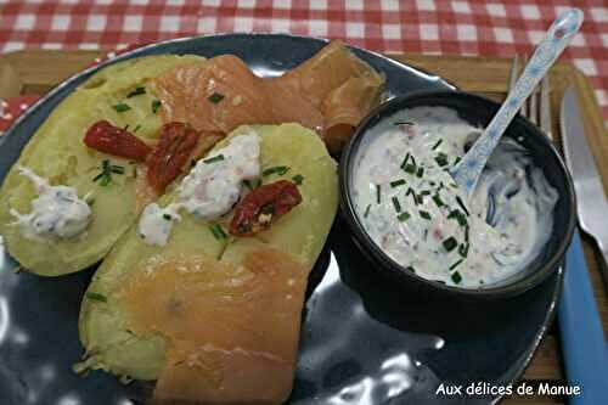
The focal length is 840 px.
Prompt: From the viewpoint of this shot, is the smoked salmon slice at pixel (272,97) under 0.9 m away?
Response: Yep

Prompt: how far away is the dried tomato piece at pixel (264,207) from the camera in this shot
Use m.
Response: 0.318 m

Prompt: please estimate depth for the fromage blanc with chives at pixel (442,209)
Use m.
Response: 0.335 m

